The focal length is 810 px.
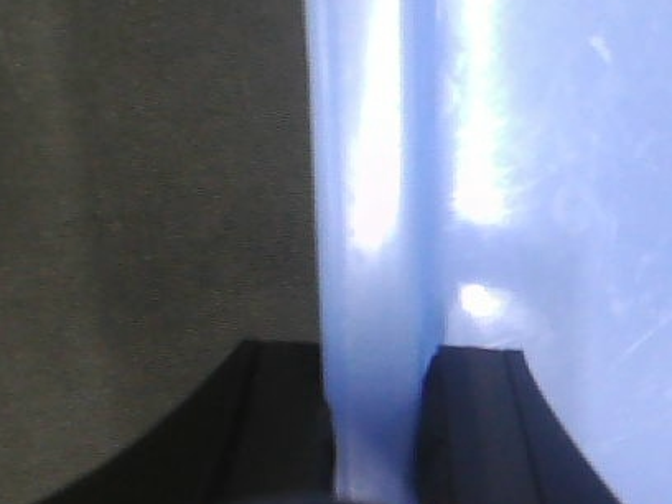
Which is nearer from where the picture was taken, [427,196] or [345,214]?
[345,214]

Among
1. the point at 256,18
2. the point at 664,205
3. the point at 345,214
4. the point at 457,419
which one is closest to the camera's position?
the point at 457,419

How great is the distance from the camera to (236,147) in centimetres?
29.2

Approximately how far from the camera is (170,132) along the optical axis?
0.296m

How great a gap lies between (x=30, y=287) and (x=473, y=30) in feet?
0.692

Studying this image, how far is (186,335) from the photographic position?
29.9 cm

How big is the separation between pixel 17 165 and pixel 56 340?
65mm

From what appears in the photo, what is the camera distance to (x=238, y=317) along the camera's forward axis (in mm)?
296

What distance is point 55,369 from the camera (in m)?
0.303

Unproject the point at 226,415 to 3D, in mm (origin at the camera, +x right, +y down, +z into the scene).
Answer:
(-12, 18, 90)

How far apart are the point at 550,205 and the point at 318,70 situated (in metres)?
0.057

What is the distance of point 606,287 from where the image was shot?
6.14 inches

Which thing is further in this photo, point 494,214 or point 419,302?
point 494,214

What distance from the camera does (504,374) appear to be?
0.104 metres

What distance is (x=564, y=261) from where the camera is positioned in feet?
0.508

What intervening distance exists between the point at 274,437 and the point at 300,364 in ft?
0.051

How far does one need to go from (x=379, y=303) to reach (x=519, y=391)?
22 millimetres

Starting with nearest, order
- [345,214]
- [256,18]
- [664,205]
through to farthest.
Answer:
[345,214]
[664,205]
[256,18]

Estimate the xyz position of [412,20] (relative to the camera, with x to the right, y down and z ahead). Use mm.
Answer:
(13, -39, 137)

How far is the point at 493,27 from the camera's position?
0.480 ft

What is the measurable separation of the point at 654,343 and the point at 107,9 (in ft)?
0.740

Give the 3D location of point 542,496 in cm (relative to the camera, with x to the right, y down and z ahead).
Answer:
(2.0, 2.4, 8.0)

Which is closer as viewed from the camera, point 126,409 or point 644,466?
point 644,466
